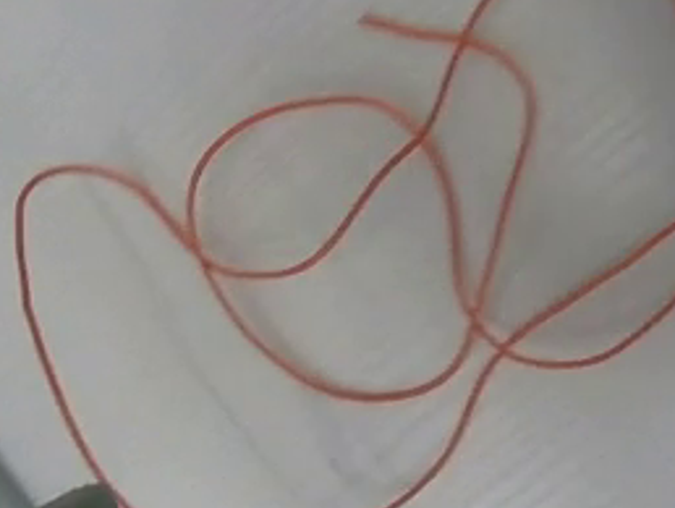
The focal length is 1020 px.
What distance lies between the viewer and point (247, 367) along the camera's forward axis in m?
0.283

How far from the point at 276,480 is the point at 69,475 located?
0.066 m

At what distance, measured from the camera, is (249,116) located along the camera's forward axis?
27.6cm

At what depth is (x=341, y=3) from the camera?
26.5 cm

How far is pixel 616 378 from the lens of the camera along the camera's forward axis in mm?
252

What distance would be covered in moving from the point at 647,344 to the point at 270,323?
0.100m

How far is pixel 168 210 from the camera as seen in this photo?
0.938 feet

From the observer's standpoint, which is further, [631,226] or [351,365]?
[351,365]

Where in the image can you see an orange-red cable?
[461,265]

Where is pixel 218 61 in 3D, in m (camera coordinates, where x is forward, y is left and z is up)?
(0.277, 0.030, 0.049)

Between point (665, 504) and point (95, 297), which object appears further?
point (95, 297)

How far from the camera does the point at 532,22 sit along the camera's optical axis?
25.1 cm

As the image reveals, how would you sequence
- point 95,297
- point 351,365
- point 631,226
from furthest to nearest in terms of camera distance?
point 95,297 > point 351,365 > point 631,226

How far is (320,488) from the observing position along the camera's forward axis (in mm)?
280

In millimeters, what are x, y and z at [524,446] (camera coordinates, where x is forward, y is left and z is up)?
(261, -49, -50)

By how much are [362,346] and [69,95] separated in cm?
10.5

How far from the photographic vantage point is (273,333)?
0.280 metres
